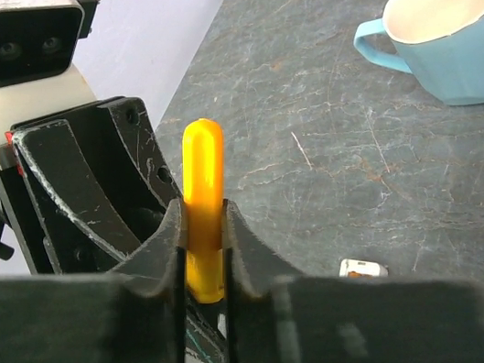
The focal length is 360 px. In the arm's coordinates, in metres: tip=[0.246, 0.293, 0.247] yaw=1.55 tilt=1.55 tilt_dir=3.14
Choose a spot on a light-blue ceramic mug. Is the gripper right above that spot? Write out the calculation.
Light-blue ceramic mug: at (444, 18)
Going straight down, the gripper lands at: (404, 317)
Gap right in the image ≈ 0.127 m
Gap up in the image ≈ 0.191 m
Image right, in the arm's axes = (cos(yaw), sin(yaw)) = (cos(1.55), sin(1.55)) = (0.021, 1.000)
Image up, in the arm's axes = (-sin(yaw), cos(yaw)) = (-1.000, 0.021)
Move = gap right × image right + gap up × image up = 0.127 × (0.021, 1.000) + 0.191 × (-1.000, 0.021) = (-0.188, 0.131) m
Target = tip + move = (0.246, 0.293) + (-0.188, 0.131) = (0.058, 0.424) m
Distance to move = √((-0.188)² + 0.131²) = 0.229 m
Lined up (within 0.02 m)? 0.229 ≥ 0.02, so no
